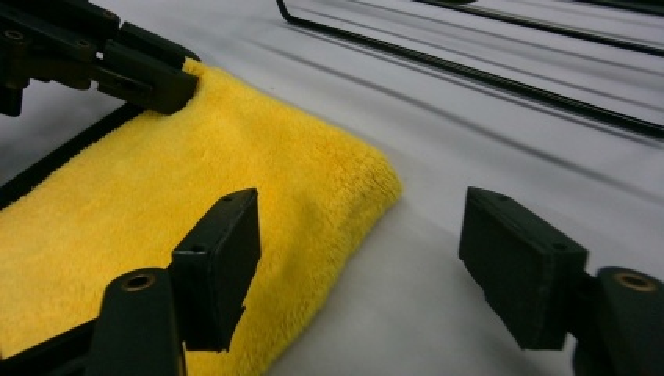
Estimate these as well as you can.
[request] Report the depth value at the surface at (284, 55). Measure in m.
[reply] 0.197 m
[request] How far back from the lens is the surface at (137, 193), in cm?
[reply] 15.3 cm
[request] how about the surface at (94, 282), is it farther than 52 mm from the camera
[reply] yes
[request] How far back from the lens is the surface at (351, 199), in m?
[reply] 0.102 m
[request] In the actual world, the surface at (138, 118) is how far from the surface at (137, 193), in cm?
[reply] 5.4 cm
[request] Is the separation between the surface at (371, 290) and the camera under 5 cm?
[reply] no
